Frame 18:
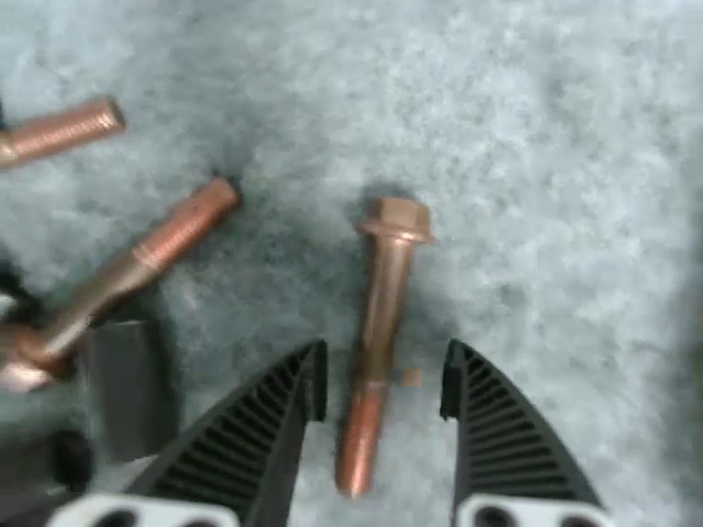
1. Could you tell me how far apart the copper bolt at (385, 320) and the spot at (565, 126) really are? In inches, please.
2.6 inches
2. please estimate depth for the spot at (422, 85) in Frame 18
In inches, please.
5.0 inches
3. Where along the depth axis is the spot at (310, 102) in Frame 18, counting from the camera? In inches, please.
5.1 inches
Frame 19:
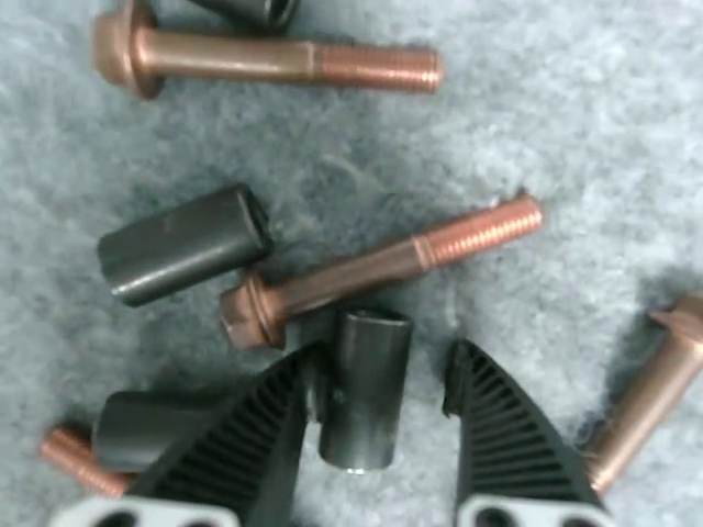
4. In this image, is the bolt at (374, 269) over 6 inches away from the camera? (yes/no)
no
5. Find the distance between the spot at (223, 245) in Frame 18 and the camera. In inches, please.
5.1 inches
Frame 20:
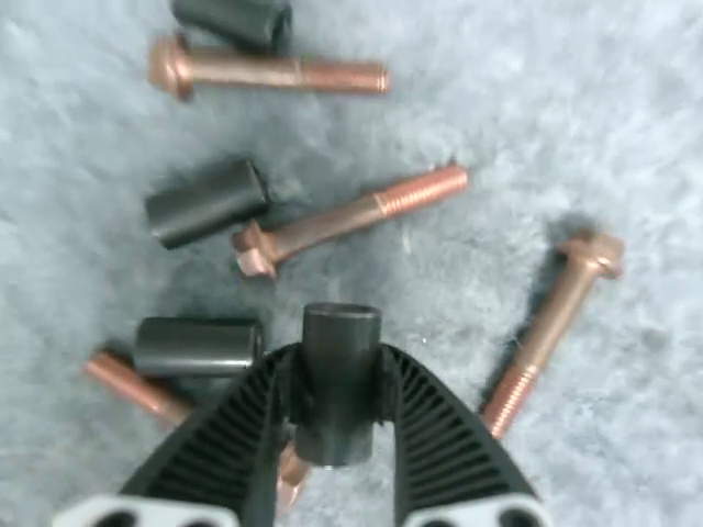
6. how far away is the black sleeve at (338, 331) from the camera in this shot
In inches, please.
4.5 inches
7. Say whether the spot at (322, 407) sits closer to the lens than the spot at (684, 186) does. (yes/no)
yes
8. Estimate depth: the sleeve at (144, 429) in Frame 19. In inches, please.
4.0 inches
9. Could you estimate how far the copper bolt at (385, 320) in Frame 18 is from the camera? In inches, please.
4.7 inches
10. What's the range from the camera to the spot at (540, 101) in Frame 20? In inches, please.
6.1 inches
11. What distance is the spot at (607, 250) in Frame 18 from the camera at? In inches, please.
4.8 inches
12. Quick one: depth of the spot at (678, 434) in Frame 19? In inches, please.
4.4 inches
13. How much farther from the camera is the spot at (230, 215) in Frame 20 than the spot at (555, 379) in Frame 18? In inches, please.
0.8 inches
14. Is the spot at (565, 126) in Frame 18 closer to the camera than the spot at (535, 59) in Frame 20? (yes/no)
yes
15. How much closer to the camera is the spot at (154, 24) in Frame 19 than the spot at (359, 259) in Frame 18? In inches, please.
1.1 inches
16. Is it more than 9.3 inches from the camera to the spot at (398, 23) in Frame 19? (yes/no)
no
